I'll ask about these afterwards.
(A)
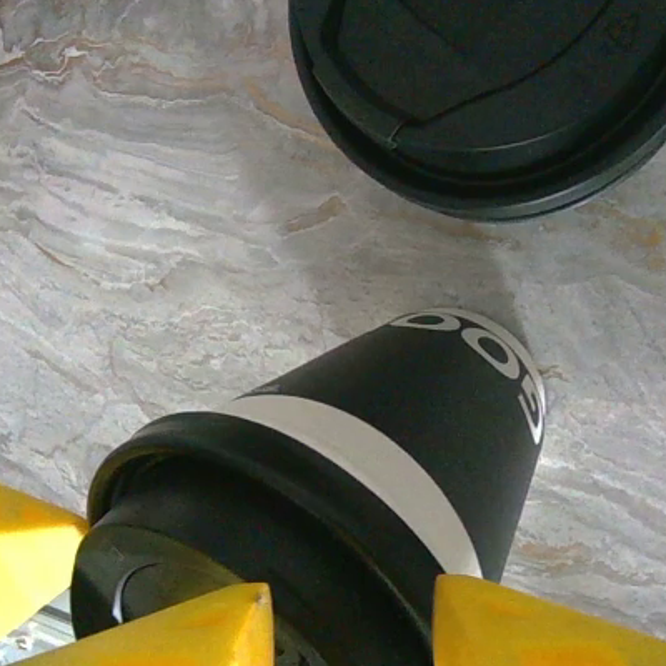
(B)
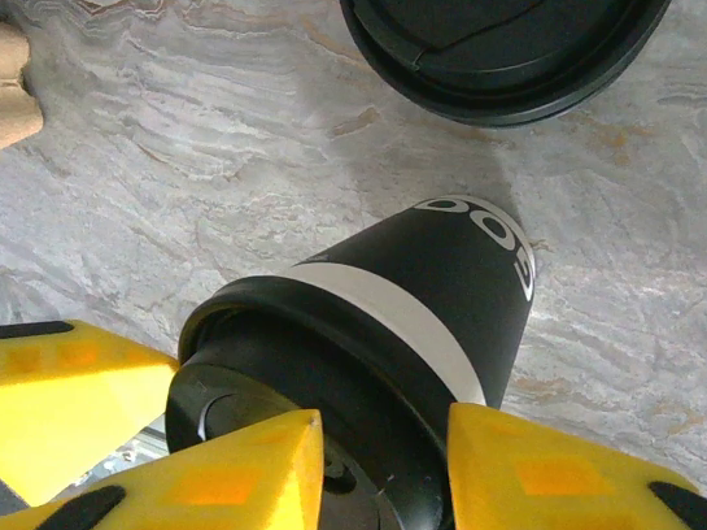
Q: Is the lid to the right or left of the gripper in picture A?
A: right
